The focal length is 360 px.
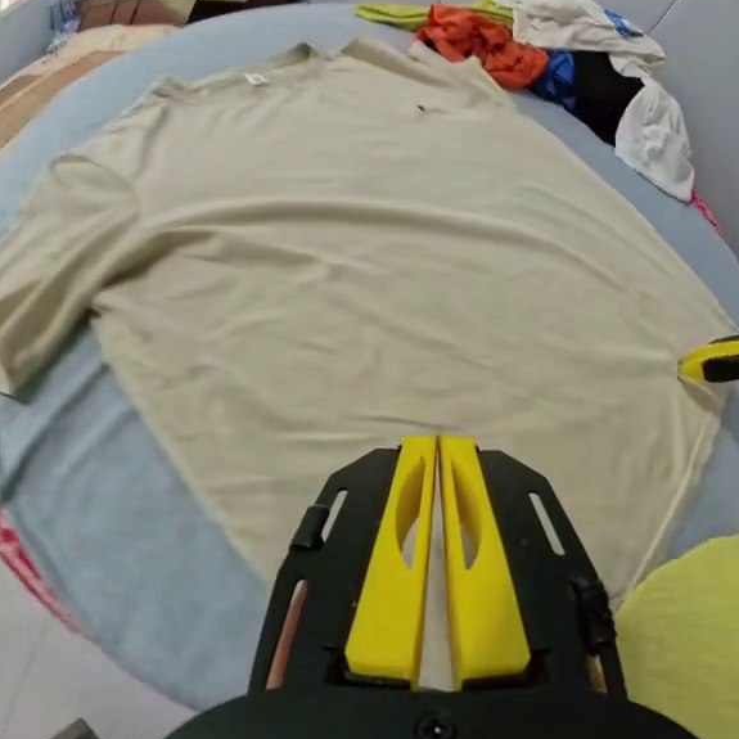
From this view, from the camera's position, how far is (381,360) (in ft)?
0.91

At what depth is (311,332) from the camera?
280 mm

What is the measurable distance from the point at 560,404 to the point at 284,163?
37.2 centimetres

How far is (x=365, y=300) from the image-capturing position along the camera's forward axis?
0.985ft

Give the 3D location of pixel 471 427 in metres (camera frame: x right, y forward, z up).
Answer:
(0.076, 0.263, -0.042)

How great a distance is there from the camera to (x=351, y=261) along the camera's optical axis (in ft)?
1.04

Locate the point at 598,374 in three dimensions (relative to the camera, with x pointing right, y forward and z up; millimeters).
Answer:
(219, 307, 3)

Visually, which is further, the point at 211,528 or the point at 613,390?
the point at 613,390

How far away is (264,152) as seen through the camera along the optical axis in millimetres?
377

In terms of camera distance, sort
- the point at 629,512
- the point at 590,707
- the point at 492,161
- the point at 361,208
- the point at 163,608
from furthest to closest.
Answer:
the point at 492,161 → the point at 361,208 → the point at 629,512 → the point at 163,608 → the point at 590,707

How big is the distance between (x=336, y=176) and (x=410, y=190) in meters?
0.08

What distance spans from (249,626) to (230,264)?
272mm

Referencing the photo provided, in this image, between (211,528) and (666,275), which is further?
(666,275)

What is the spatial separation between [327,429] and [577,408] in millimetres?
217

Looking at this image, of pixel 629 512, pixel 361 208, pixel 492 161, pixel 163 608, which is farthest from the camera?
pixel 492 161

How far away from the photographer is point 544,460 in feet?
0.85

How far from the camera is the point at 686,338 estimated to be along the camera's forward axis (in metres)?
0.36

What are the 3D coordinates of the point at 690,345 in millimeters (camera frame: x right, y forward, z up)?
(417, 361, 57)

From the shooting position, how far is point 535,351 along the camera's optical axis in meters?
0.30

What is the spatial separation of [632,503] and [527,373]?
157mm

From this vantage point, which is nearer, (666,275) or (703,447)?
(703,447)

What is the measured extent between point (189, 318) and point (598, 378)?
0.36 metres

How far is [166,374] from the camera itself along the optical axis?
0.25 m
